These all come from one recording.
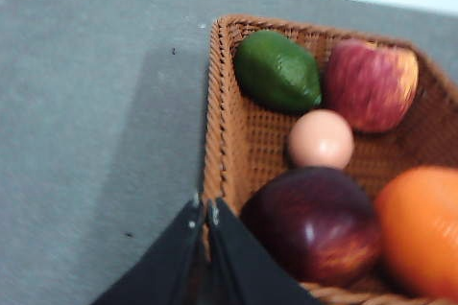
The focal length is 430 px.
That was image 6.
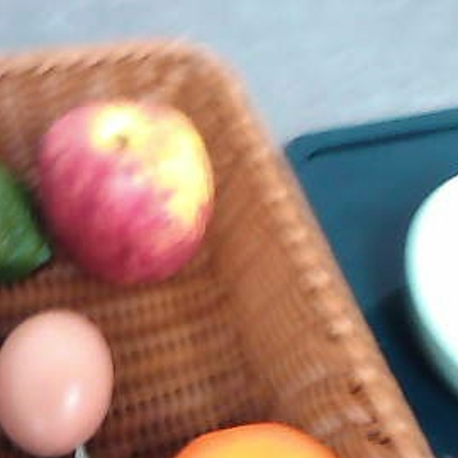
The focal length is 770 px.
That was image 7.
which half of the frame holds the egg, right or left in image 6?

right

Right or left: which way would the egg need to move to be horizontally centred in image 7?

right

